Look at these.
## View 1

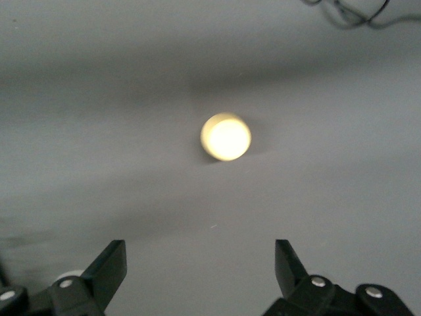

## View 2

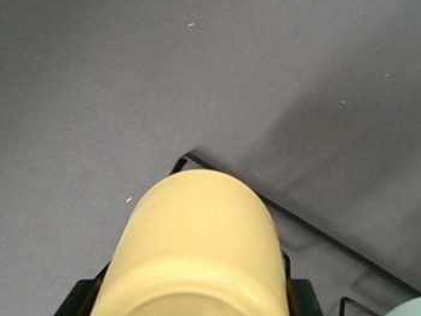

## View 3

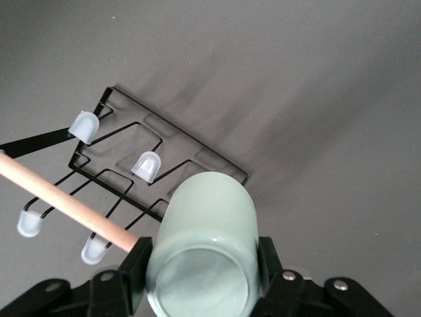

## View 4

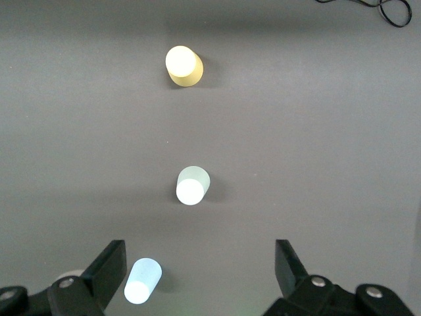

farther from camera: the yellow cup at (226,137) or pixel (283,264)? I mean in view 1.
yellow cup at (226,137)
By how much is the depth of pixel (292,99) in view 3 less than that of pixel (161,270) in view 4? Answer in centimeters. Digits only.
28.3
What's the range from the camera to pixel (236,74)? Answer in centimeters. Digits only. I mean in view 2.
30.5
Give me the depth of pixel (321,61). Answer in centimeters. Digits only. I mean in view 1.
42.9
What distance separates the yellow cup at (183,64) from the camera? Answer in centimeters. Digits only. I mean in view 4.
47.2
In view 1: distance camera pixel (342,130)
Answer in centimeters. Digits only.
45.1
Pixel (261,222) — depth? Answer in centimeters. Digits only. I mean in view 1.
47.3
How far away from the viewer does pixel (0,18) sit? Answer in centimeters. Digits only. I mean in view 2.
32.5
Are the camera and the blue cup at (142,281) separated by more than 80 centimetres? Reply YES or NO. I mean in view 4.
NO
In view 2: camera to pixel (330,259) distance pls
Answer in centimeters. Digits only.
31.6
